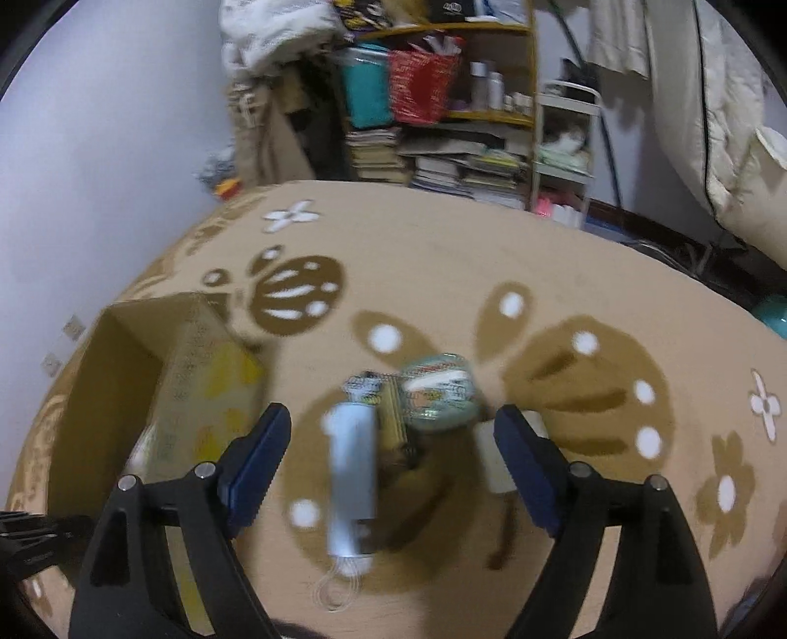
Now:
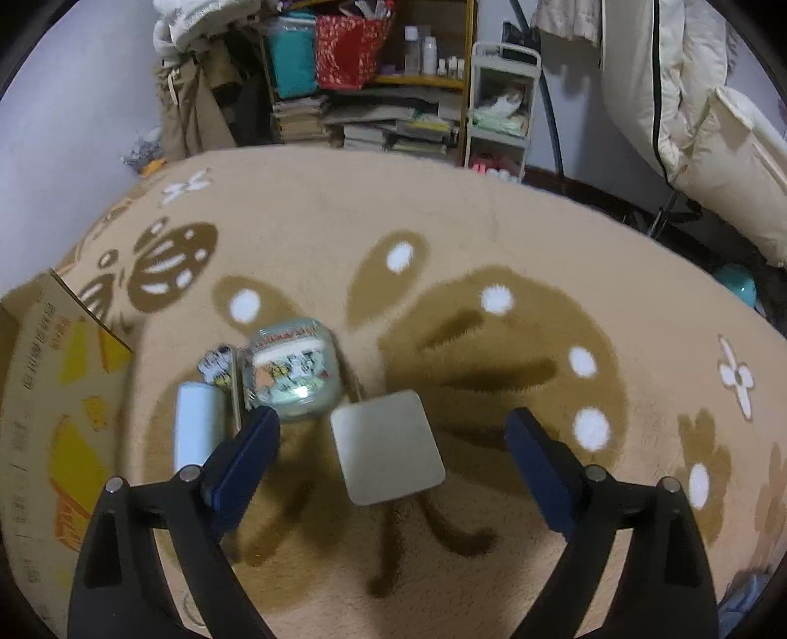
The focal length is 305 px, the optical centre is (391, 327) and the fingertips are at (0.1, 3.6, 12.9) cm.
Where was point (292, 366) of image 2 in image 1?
[446, 391]
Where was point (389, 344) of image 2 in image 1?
[508, 376]
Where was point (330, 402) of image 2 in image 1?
[473, 418]
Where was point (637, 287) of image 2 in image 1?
[688, 330]
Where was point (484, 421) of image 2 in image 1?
[577, 435]
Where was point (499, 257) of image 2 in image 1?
[586, 308]
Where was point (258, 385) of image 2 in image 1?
[416, 405]
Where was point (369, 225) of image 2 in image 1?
[479, 273]
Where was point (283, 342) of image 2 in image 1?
[434, 372]
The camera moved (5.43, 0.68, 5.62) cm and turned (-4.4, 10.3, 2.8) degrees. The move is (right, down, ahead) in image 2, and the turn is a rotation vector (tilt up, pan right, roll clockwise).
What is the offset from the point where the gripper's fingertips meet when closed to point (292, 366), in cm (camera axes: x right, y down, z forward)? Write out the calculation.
Same point in image 1: (446, 391)
Lens distortion: small
Without the rotation = (446, 391) rotated by (4.4, -10.3, -2.8) degrees = (393, 365)
Parallax in x = 393 - 292 = 101 px
Pixels from centre = 393 - 391 = 2 px
Depth = (focal length × move right - pixels from centre × move ahead) / parallax = (305 × 5.43 - 2 × 5.62) / 101 = (1656.15 - 11.24) / 101 = 1644.91 / 101 = 16.3 cm
Right of the camera ≈ -5.5 cm
Down from the camera ≈ 2.2 cm
From the fingertips = (right, down, depth) - fingertips = (-5.5, 2.2, 16.3) - (0.1, 3.6, 12.9) = (-5.6, -1.4, 3.4) cm
Would closing now pinch that exact spot? no
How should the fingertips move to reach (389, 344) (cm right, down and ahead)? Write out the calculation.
Same point in image 1: (508, 376)
Lens distortion: too large to triangulate
Depth by eye ≈ 18.7 cm
Right of the camera = (x - centre x) × depth / focal length = (389 - 391) × 18.7 / 305 = -0.1 cm
Down from the camera = (y - centre y) × depth / focal length = (344 - 327) × 18.7 / 305 = 1.0 cm
From the fingertips = (right, down, depth) - fingertips = (-0.1, 1.0, 18.7) - (0.1, 3.6, 12.9) = (-0.2, -2.6, 5.8) cm
Would closing now pinch that exact spot? no
